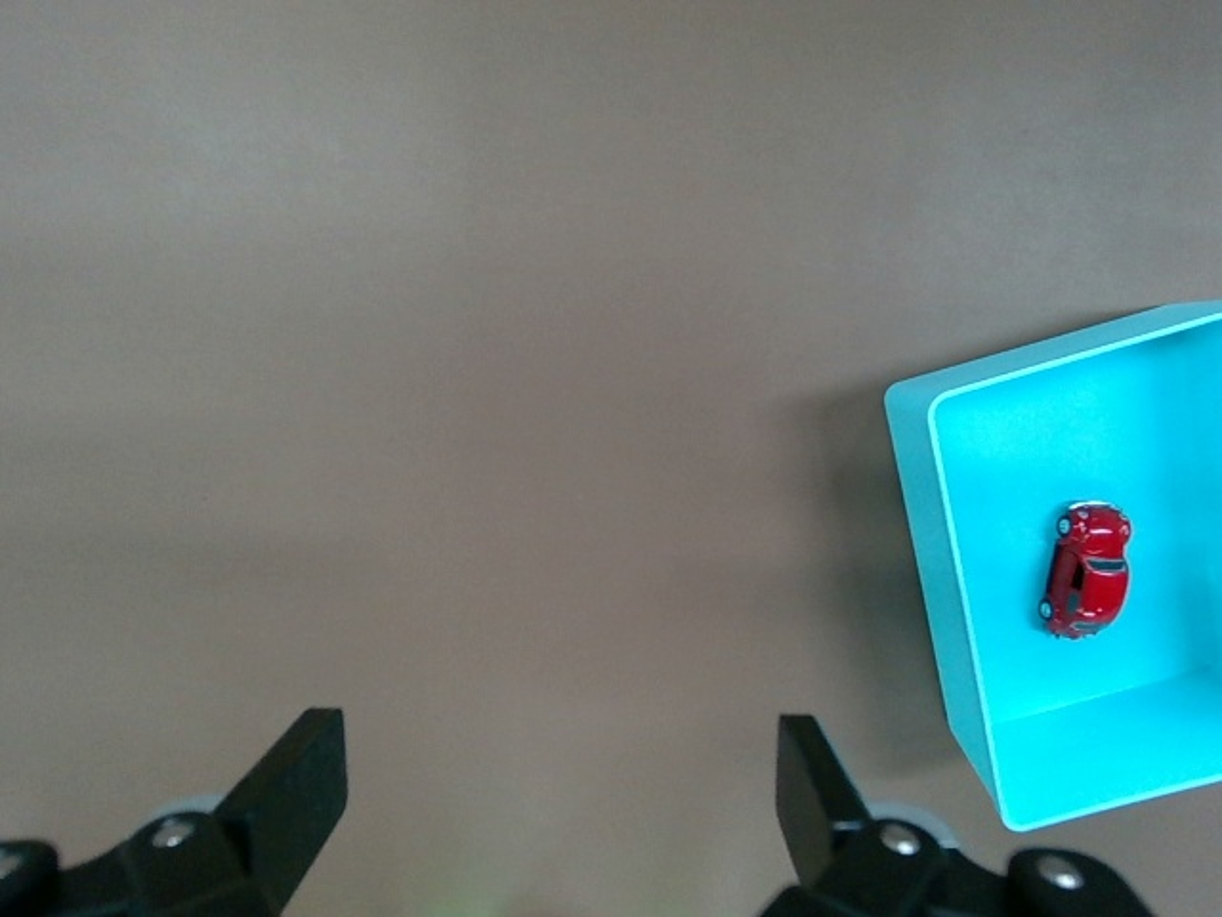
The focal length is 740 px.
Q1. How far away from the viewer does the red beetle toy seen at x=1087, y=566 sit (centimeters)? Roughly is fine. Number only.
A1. 54

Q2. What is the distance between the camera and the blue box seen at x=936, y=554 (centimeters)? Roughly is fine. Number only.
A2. 51

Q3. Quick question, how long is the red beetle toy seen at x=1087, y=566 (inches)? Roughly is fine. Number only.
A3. 4

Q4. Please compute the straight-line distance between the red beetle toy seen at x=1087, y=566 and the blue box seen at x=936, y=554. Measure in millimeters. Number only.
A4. 128

